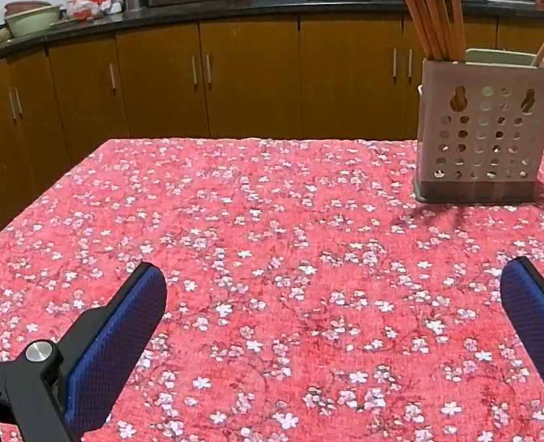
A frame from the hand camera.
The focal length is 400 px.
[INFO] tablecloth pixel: (309, 221)
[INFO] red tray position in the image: Not in this picture
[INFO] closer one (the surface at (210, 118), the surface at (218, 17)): The surface at (218, 17)
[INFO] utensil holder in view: Yes
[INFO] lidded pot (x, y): Not visible
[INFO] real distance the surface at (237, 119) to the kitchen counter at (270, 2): 0.5 metres
